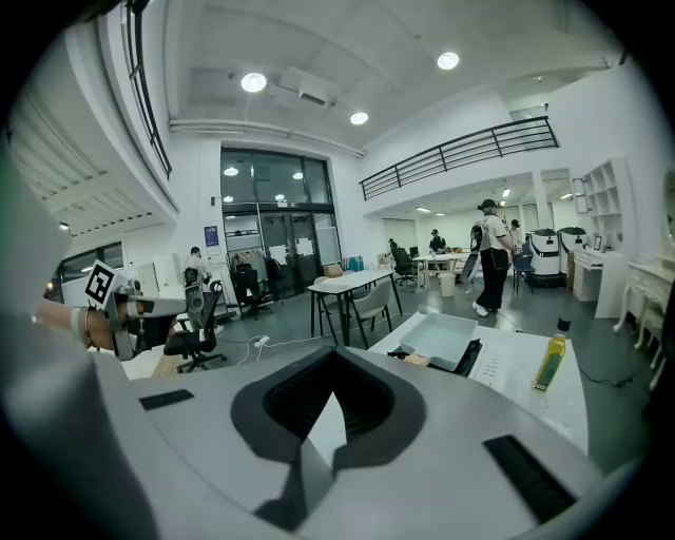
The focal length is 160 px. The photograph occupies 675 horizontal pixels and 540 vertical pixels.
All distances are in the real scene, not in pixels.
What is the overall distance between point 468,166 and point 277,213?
5236 millimetres

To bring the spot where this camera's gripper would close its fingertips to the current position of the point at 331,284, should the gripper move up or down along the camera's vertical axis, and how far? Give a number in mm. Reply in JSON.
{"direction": "down", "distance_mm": 173}

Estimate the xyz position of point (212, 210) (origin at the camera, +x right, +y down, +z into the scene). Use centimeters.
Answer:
(-292.7, -133.3, 312.7)

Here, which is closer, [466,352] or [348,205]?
[466,352]

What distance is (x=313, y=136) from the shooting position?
13.855 ft

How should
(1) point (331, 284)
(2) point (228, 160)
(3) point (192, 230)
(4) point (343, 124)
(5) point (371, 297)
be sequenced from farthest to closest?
(4) point (343, 124) > (2) point (228, 160) > (3) point (192, 230) > (1) point (331, 284) > (5) point (371, 297)

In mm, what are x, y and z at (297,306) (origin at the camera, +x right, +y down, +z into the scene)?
(-903, 954, 3694)

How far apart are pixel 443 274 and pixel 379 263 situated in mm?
3706

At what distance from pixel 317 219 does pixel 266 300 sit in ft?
9.731

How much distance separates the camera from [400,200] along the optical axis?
4.649 metres

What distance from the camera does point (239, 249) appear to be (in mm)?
3737

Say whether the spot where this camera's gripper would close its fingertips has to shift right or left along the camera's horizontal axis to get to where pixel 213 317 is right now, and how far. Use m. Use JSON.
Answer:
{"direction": "left", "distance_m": 1.469}

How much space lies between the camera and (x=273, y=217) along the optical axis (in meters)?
4.256

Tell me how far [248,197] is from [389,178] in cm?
444.8

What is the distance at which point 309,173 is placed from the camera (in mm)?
5039

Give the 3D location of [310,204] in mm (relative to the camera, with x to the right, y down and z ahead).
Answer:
(-803, -1992, 4870)

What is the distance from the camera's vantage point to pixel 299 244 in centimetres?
468.7

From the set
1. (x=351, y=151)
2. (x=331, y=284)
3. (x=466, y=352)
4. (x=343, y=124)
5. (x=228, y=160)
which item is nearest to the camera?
(x=466, y=352)

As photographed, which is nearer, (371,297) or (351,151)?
(371,297)

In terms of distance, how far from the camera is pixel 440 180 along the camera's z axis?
11.623 ft

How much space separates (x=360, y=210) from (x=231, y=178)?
14.438 feet

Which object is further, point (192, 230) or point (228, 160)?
point (228, 160)

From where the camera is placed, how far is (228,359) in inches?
67.03

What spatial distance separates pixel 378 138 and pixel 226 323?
7.397 meters

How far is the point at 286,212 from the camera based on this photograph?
4.459 meters

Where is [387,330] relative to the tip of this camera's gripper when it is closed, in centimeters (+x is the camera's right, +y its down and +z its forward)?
(70.7, 81.6, 191.1)

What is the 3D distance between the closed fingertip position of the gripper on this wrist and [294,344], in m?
2.231
